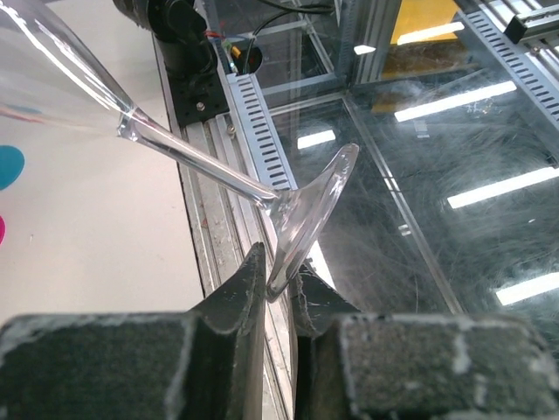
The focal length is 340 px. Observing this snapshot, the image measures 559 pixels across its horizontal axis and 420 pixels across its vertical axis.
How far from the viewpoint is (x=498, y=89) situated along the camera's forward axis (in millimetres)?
457

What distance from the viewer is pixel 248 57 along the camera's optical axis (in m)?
0.497

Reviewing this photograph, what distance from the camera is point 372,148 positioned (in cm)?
42.0

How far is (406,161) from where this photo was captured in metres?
0.410

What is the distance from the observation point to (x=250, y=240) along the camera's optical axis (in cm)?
37.3

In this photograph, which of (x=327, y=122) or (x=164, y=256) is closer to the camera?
(x=164, y=256)

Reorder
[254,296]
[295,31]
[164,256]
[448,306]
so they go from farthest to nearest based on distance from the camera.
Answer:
[295,31]
[164,256]
[448,306]
[254,296]

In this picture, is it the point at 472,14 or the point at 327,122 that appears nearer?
the point at 327,122

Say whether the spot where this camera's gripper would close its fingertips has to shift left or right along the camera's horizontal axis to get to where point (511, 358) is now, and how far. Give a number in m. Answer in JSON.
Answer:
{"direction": "right", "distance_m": 0.024}

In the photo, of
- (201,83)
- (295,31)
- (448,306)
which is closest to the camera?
(448,306)

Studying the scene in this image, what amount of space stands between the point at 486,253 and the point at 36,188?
52.7cm

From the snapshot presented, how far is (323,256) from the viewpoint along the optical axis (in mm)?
361

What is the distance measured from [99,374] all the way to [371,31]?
1.921ft

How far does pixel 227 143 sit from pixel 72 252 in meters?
0.217

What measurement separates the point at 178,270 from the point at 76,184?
18.0 centimetres

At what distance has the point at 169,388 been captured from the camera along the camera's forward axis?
0.110ft

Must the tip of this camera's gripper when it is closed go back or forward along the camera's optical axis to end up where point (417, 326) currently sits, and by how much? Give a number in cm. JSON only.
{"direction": "back", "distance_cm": 11.6}

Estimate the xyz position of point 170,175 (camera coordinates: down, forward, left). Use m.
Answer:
(-0.043, 0.415, 0.136)

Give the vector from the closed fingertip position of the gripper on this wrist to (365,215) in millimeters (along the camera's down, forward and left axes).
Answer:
(-13, 230, -95)

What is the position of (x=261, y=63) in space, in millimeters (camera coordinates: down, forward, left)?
(-213, 492, 30)

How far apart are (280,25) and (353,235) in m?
0.361

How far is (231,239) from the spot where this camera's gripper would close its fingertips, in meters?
0.233

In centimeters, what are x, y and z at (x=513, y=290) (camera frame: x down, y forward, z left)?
(8.0, 33.9, -23.3)

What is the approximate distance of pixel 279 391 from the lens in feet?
1.012

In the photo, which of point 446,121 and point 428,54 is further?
point 428,54

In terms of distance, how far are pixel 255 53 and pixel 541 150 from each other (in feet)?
1.316

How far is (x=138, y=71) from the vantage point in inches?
19.55
